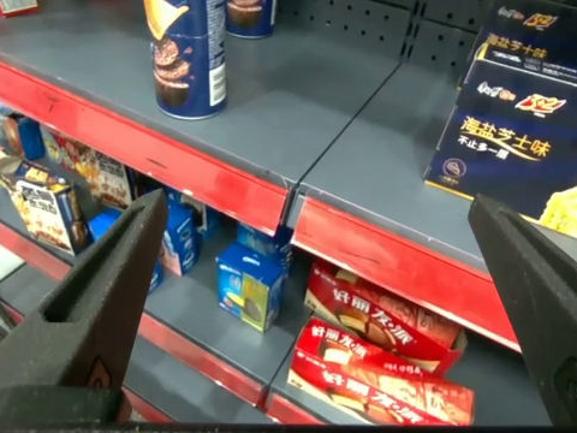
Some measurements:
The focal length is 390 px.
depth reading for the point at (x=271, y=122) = 35.5cm
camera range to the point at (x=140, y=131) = 33.4cm
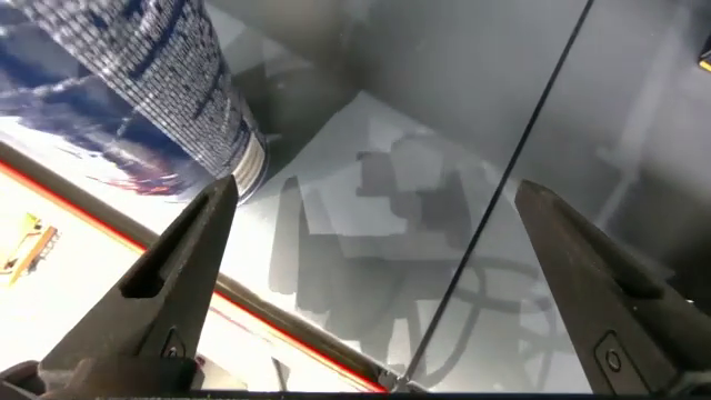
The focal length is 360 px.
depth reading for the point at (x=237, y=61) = 21.4cm
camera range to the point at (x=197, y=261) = 8.9cm
